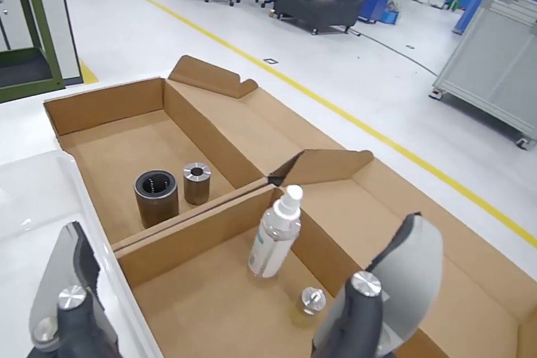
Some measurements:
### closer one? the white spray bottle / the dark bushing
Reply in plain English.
For the white spray bottle versus the dark bushing, closer to the camera is the white spray bottle.

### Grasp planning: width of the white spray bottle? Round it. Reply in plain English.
The breadth of the white spray bottle is about 4 cm.

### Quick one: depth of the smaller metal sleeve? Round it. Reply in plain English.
The distance from the camera to the smaller metal sleeve is 37 cm.

